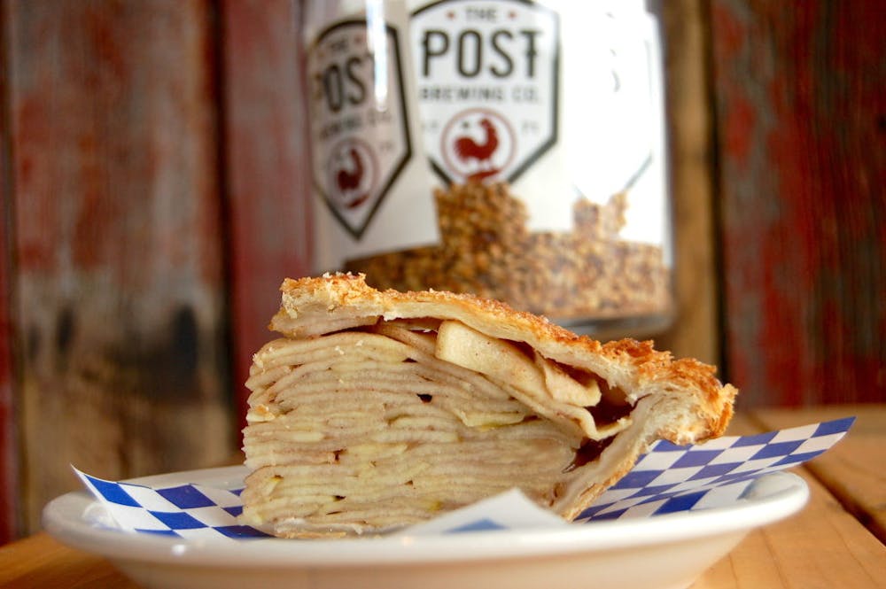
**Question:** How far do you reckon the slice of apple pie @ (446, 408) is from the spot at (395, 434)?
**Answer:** 17 mm

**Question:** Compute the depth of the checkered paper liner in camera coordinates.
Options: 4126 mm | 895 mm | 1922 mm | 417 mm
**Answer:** 417 mm

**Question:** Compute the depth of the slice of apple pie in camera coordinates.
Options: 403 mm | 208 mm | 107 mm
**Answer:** 403 mm

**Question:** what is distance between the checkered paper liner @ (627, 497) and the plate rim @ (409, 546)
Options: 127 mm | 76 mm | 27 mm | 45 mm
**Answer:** 127 mm

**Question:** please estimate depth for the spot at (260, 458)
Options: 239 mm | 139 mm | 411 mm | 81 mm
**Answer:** 411 mm

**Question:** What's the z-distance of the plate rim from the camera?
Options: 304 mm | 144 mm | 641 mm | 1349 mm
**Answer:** 304 mm

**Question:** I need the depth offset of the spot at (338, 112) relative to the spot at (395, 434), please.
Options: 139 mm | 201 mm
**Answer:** 201 mm

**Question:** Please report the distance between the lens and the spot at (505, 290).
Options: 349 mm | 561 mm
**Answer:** 561 mm

